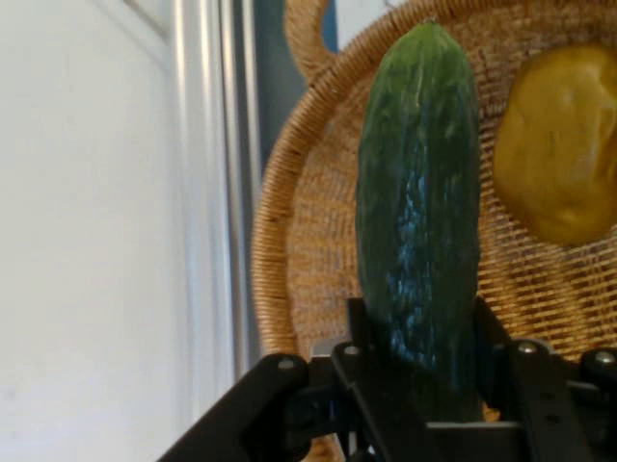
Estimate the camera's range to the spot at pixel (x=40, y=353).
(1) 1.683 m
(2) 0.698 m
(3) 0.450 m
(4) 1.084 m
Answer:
3
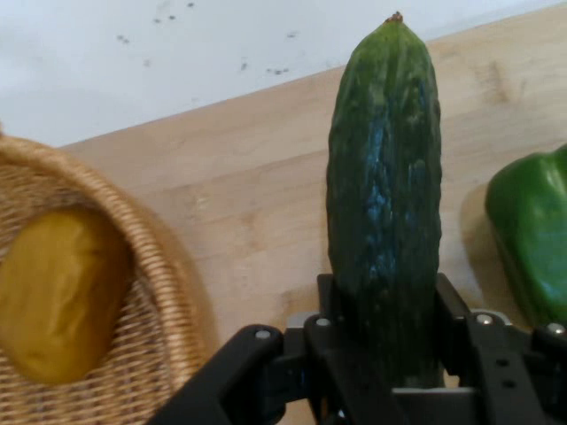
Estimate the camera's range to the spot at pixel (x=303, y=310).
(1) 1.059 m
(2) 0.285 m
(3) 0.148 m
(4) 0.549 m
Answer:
2
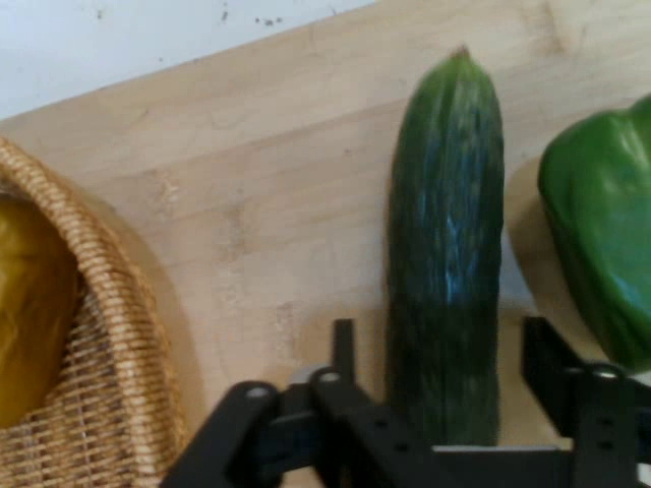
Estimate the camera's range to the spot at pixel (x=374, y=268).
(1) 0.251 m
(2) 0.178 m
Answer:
1
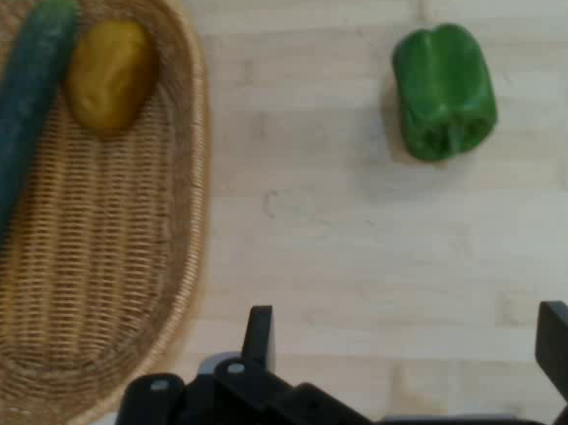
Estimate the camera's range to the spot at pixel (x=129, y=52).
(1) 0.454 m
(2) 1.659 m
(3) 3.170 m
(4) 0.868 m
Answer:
1
